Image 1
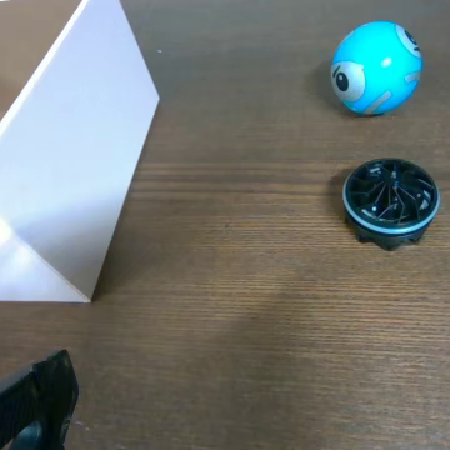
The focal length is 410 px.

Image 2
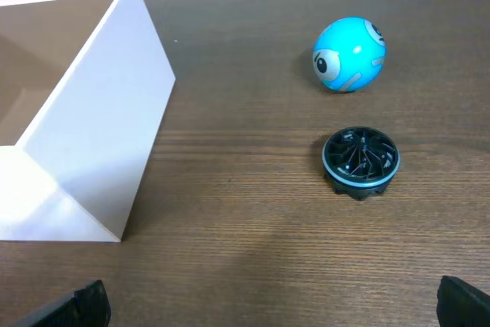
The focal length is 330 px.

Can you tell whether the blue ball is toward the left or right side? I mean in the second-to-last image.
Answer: Right.
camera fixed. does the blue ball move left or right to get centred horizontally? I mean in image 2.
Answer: Left.
